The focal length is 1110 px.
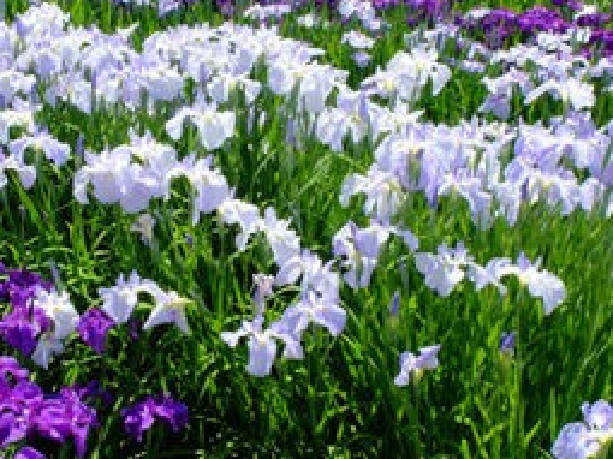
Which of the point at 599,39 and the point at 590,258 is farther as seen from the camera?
the point at 599,39

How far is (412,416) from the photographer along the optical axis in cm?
248

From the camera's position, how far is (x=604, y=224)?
114 inches

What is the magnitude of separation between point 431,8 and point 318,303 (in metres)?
3.55

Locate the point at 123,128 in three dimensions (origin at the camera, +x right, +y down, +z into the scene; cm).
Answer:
(-57, -32, 342)

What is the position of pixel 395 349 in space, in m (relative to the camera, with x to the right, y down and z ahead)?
(0.20, 0.28, 2.61)

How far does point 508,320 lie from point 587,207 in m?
0.48

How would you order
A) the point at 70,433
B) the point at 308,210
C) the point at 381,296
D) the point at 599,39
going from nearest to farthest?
the point at 70,433 < the point at 381,296 < the point at 308,210 < the point at 599,39

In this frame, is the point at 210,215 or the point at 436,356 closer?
the point at 436,356

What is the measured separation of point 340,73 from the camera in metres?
3.54

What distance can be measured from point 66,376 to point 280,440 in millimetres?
575

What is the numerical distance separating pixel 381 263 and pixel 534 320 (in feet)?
1.29

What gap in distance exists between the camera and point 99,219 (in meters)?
3.30

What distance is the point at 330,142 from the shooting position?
3228 mm

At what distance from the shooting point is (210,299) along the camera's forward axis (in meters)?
2.99

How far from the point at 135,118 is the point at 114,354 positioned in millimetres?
818

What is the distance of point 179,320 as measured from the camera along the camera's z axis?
238cm

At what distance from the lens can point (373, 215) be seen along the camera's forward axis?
2852 millimetres

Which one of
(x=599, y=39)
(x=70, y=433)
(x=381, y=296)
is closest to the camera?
(x=70, y=433)

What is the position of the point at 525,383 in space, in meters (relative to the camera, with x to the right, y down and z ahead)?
(0.51, 0.36, 2.66)

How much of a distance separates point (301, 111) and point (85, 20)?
2.27m

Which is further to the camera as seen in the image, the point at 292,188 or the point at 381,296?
the point at 292,188

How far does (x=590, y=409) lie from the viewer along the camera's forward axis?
2170mm
